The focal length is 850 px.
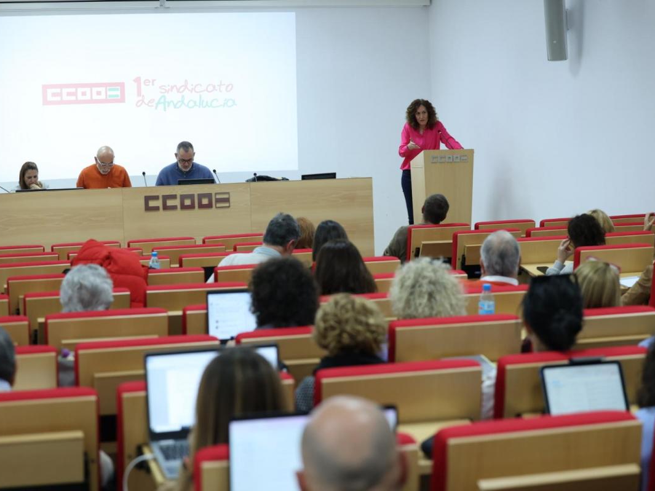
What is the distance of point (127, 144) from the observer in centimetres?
1174

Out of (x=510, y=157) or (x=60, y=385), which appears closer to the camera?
(x=60, y=385)

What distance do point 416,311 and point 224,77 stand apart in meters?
9.15

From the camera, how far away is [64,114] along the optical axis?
11632mm

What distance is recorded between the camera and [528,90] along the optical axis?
31.8 feet

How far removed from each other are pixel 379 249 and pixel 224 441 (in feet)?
36.0

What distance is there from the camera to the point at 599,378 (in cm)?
262

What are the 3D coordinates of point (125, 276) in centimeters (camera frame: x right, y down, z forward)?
(-108, 17, 453)

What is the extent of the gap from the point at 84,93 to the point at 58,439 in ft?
33.0

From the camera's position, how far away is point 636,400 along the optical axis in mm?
2608

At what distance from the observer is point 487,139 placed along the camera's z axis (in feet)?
36.1

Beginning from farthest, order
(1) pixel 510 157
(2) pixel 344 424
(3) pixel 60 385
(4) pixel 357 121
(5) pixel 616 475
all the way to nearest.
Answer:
(4) pixel 357 121, (1) pixel 510 157, (3) pixel 60 385, (5) pixel 616 475, (2) pixel 344 424

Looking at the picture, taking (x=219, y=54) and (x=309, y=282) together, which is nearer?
(x=309, y=282)

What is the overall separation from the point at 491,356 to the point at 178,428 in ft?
3.94

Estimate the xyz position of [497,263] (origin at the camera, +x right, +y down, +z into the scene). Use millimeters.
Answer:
(822, 89, 4135)

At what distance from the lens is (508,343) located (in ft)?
10.4

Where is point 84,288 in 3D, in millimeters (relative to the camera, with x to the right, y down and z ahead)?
(-1061, 188, 3719)

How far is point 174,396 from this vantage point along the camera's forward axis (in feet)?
8.43

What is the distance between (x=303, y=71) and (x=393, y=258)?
7528 millimetres

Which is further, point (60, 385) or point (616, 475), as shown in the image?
point (60, 385)

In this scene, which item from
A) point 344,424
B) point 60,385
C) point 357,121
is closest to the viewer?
point 344,424

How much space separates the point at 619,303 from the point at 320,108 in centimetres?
919

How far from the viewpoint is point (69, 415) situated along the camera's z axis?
2.40 meters
